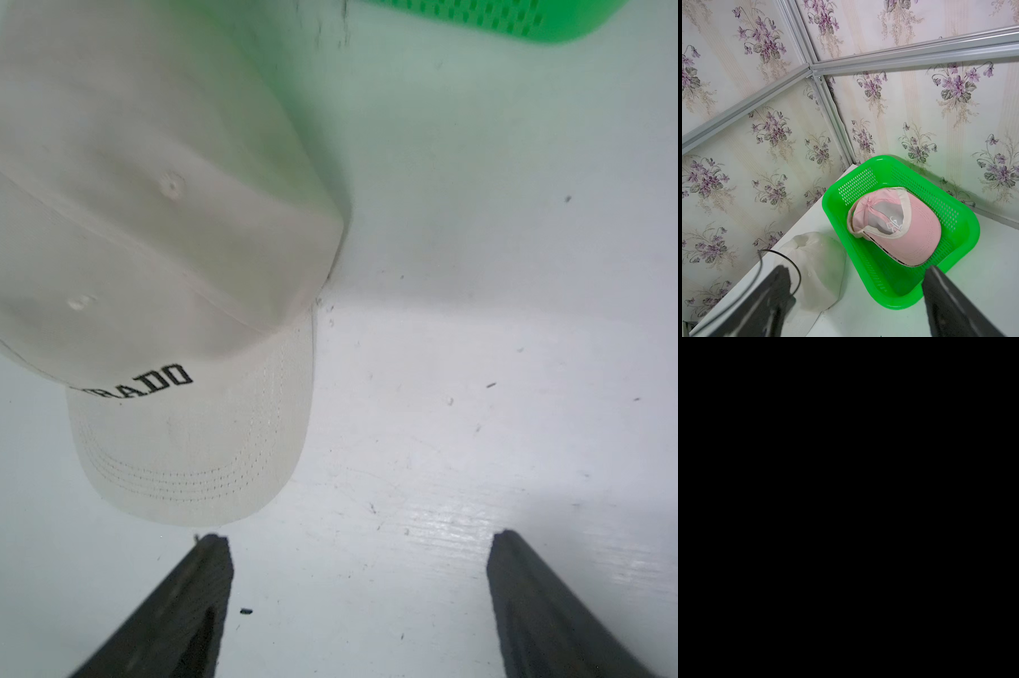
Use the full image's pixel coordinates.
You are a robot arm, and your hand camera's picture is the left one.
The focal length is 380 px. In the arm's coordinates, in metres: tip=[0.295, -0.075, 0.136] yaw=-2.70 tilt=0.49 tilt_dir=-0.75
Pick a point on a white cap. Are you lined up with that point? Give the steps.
White cap: at (108, 205)
Where the gripper would land: (403, 422)
Offset right in the picture ≈ -0.086 m
Offset up in the picture ≈ 0.089 m
Picture right, in the arm's axes = (cos(yaw), sin(yaw)) = (cos(-2.70), sin(-2.70)) = (-0.904, -0.427)
Picture up, in the arm's axes = (-sin(yaw), cos(yaw)) = (0.427, -0.904)
Move = offset right · picture right + offset up · picture up = -0.086 · (-0.904, -0.427) + 0.089 · (0.427, -0.904) = (0.116, -0.044) m
New position = tip + move = (0.295, -0.075) + (0.116, -0.044) = (0.411, -0.119) m
Length of the move = √(0.116² + (-0.044)²) = 0.124 m
Lined up (within 0.02 m)? 0.124 ≥ 0.02, so no
